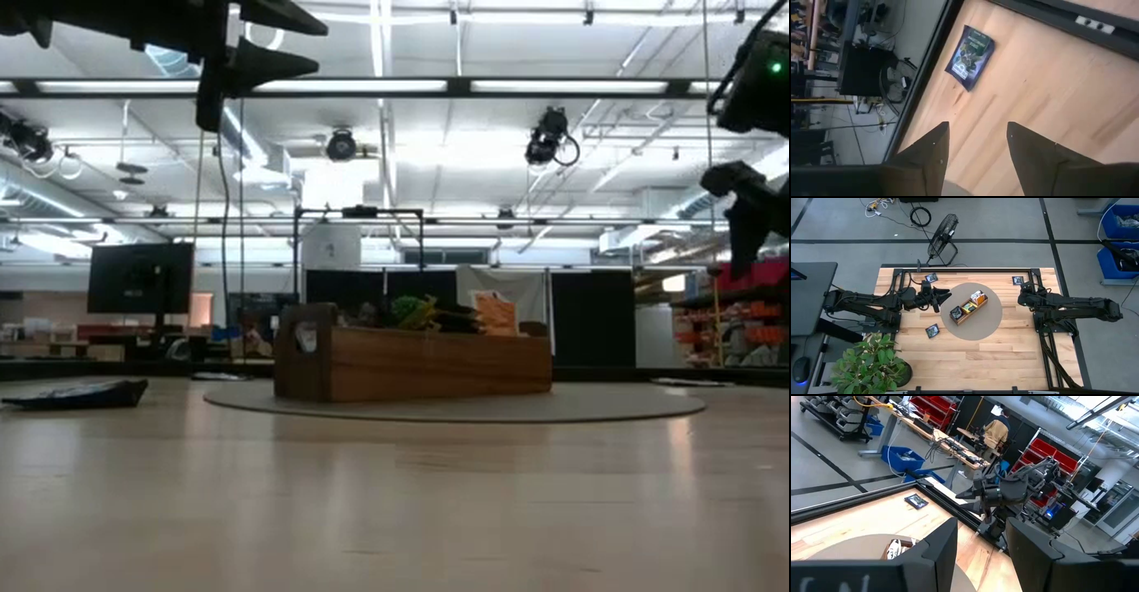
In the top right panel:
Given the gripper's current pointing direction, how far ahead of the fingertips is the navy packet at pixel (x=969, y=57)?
0.155 metres
